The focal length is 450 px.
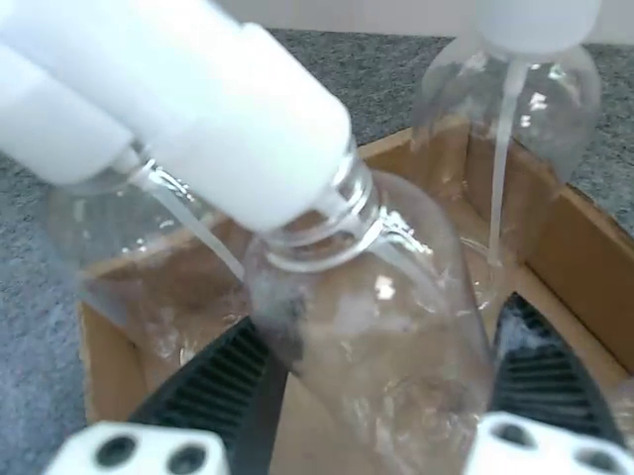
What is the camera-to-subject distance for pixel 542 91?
97 millimetres

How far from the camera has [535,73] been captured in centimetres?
9.6

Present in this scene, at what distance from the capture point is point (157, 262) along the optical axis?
0.324 ft

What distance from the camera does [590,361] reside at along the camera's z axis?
0.148 metres

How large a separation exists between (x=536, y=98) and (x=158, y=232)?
86mm

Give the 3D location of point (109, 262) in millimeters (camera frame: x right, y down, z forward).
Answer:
(-42, 5, 91)

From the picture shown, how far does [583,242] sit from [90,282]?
14.1 cm

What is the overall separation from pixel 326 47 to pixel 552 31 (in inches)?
8.40

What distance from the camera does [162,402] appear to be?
0.277 ft

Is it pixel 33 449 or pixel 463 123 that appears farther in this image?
pixel 33 449

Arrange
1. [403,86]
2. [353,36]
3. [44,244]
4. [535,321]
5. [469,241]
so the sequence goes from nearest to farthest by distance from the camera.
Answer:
[535,321] → [469,241] → [44,244] → [403,86] → [353,36]

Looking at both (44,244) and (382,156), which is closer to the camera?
(382,156)

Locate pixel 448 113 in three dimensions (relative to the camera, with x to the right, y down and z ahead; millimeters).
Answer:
(30, -28, 102)

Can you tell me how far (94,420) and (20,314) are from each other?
3.80 inches

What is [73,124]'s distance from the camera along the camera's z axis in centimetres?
6.5

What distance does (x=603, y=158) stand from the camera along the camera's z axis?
7.93 inches

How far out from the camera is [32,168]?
0.070m

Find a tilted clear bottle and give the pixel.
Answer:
(376,328)
